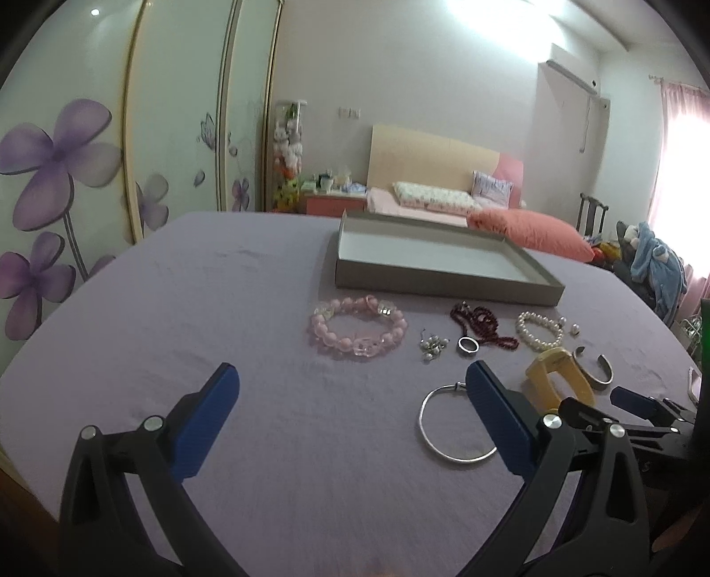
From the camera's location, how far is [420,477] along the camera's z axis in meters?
0.135

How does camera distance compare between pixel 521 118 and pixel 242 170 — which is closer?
pixel 242 170

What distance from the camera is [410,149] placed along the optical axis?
2027 mm

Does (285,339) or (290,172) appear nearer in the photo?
(285,339)

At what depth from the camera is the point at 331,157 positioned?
6.937 ft

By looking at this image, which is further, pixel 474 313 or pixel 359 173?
pixel 359 173

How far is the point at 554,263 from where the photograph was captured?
1.639 feet

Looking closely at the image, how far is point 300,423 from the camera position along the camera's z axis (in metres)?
0.164

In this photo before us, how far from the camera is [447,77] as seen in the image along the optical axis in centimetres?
172.2

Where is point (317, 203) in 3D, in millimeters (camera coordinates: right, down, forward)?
(-277, -656, 1983)

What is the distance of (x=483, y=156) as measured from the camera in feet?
6.667

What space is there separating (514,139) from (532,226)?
146.7 centimetres

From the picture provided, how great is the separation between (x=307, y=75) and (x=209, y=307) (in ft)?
7.645

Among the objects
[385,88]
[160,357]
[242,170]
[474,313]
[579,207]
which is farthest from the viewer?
[579,207]

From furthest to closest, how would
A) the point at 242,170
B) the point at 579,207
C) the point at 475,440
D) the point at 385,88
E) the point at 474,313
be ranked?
the point at 579,207 > the point at 385,88 > the point at 242,170 > the point at 474,313 > the point at 475,440

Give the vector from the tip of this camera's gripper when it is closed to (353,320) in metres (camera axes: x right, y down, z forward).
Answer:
(-0.001, -0.005, 0.133)

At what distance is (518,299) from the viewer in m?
0.316

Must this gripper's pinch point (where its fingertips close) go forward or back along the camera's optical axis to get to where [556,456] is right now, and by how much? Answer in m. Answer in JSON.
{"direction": "back", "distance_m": 0.084}

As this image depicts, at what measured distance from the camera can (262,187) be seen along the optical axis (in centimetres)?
213.2

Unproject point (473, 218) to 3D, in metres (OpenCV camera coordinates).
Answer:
(0.765, -0.460, 1.593)

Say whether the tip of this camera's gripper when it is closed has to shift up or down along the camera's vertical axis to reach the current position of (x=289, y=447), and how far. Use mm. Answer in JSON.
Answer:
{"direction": "down", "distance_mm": 64}

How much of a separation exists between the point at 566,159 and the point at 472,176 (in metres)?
1.282

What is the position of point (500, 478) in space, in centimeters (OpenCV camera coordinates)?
(9.7, 12.6, 13.0)

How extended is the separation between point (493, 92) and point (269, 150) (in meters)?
2.080

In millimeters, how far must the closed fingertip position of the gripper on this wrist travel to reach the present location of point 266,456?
87

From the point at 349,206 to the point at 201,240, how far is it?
1.711 metres

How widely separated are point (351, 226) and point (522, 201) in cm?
252.2
